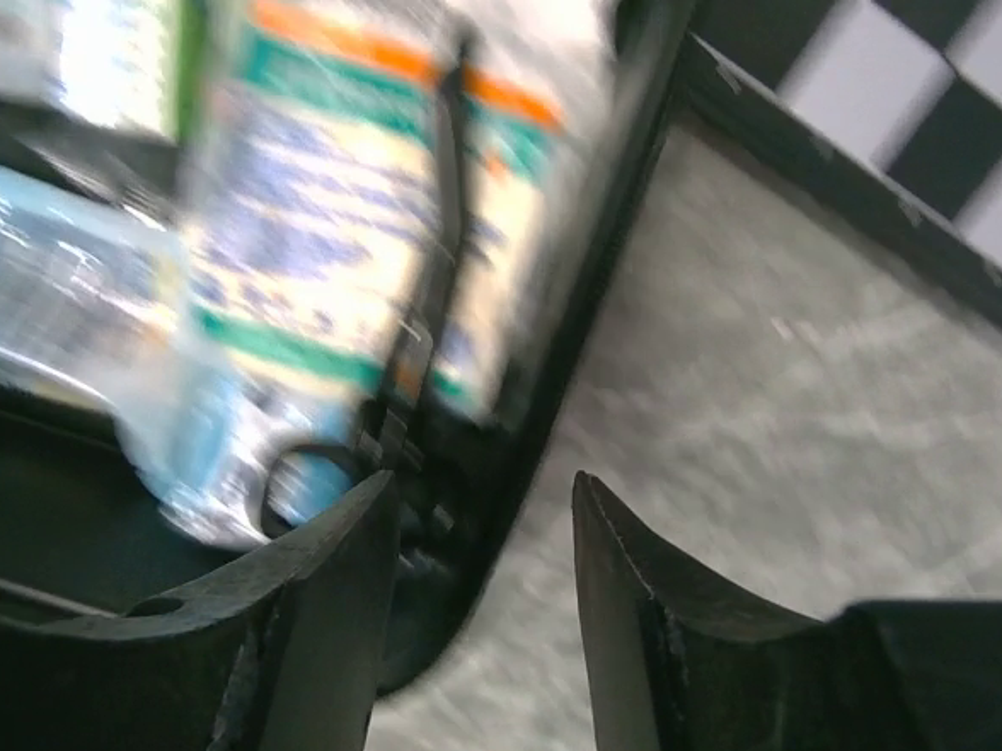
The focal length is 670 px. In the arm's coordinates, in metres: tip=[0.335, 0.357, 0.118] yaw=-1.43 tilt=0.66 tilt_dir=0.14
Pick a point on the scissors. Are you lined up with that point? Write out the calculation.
Scissors: at (384, 443)
Going straight down, the gripper lands at: (485, 488)
Offset right in the image: about -0.032 m
Offset up in the image: about -0.004 m
Image right, in the arm's axes = (cos(yaw), sin(yaw)) = (cos(-1.43), sin(-1.43)) = (0.140, -0.990)
Image up, in the arm's axes = (-sin(yaw), cos(yaw)) = (0.990, 0.140)
Move = offset right * image right + offset up * image up = -0.032 * (0.140, -0.990) + (-0.004) * (0.990, 0.140) = (-0.008, 0.031) m
Goal = tip + move = (0.335, 0.357) + (-0.008, 0.031) = (0.327, 0.388) m
Distance to move = sqrt((-0.008)^2 + 0.031^2) = 0.032 m
Lined up (within 0.02 m)? 0.032 >= 0.02, so no
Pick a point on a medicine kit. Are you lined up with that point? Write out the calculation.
Medicine kit: at (270, 273)
Going straight down, the gripper lands at: (485, 488)
Offset right in the image: about -0.059 m
Offset up in the image: about 0.046 m
Image right, in the arm's axes = (cos(yaw), sin(yaw)) = (cos(-1.43), sin(-1.43)) = (0.140, -0.990)
Image up, in the arm's axes = (-sin(yaw), cos(yaw)) = (0.990, 0.140)
Move = offset right * image right + offset up * image up = -0.059 * (0.140, -0.990) + 0.046 * (0.990, 0.140) = (0.037, 0.065) m
Goal = tip + move = (0.335, 0.357) + (0.037, 0.065) = (0.372, 0.422) m
Distance to move = sqrt(0.037^2 + 0.065^2) = 0.075 m
Lined up (within 0.02 m)? 0.075 >= 0.02, so no
